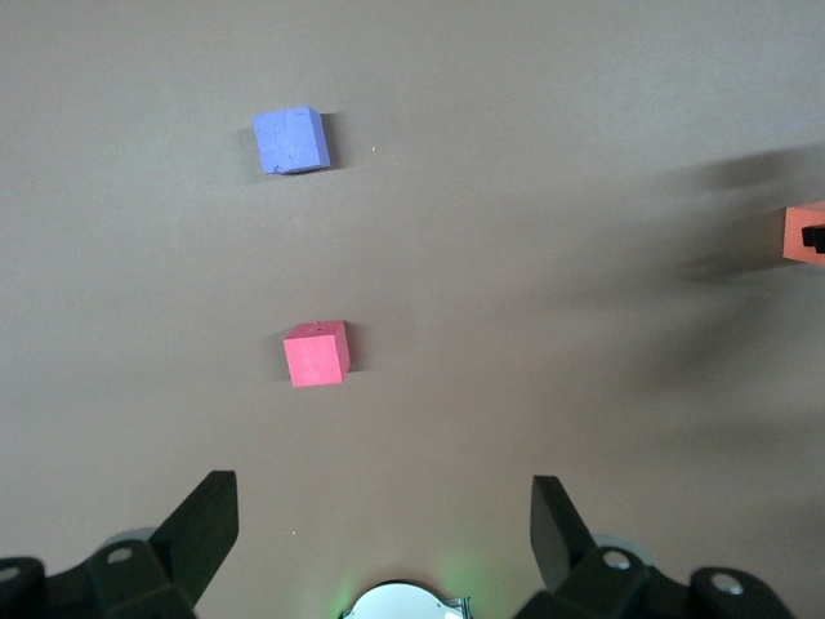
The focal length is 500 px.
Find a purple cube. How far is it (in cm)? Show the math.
Location: (290, 134)
Endpoints: (285, 110), (297, 172)
Size in the image = √((297 - 285)² + (172 - 110)²) = 63 px
Physical size ≈ 6.2 cm
Depth = focal length × physical size / size in the image = 500 × 6.2 / 63 = 49.2 cm
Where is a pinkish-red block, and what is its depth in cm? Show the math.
Location: (316, 348)
Endpoints: (312, 322), (321, 383)
Size in the image = √((321 - 312)² + (383 - 322)²) = 62 px
Physical size ≈ 7.6 cm
Depth = focal length × physical size / size in the image = 500 × 7.6 / 62 = 61.3 cm
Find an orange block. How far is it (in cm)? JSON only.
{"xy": [803, 216], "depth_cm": 55.3}
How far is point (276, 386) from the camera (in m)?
0.646
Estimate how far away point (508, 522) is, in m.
0.692
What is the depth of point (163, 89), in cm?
55.5
